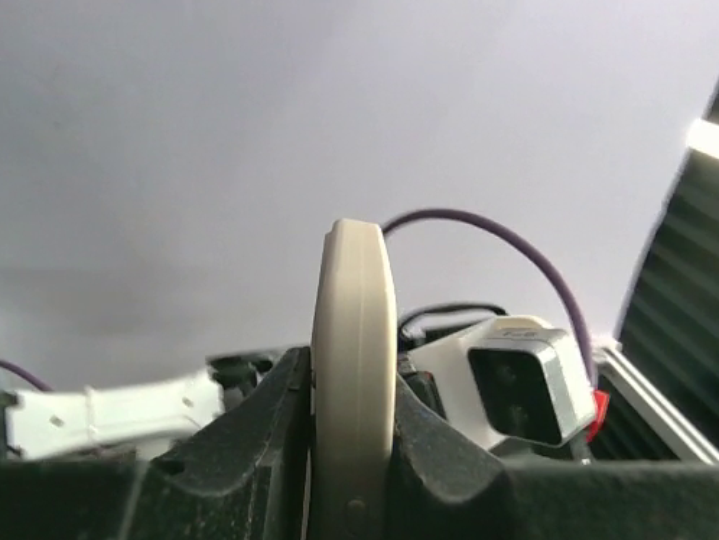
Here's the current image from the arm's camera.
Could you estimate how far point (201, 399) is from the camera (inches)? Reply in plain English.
The camera sees point (201, 399) at a depth of 21.8 in.

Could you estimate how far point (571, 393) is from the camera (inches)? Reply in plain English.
The camera sees point (571, 393) at a depth of 8.7 in.

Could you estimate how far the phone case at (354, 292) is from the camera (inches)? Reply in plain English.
The camera sees the phone case at (354, 292) at a depth of 3.8 in.

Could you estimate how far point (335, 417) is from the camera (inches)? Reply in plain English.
The camera sees point (335, 417) at a depth of 3.4 in.

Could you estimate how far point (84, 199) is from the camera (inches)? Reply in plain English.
The camera sees point (84, 199) at a depth of 25.9 in.

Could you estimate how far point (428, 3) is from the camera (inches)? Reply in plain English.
The camera sees point (428, 3) at a depth of 23.8 in.

